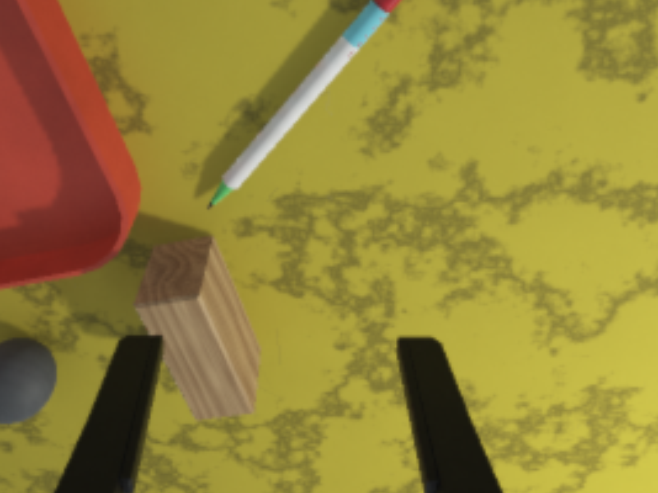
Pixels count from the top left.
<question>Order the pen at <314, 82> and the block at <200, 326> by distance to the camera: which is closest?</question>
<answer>pen</answer>
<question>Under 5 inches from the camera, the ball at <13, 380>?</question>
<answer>No.</answer>
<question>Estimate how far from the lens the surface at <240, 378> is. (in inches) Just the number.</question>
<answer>11.1</answer>
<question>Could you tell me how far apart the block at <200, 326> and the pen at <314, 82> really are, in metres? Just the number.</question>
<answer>0.113</answer>
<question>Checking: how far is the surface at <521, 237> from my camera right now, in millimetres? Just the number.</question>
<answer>275</answer>
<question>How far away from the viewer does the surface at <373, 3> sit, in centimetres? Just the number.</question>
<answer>19.5</answer>
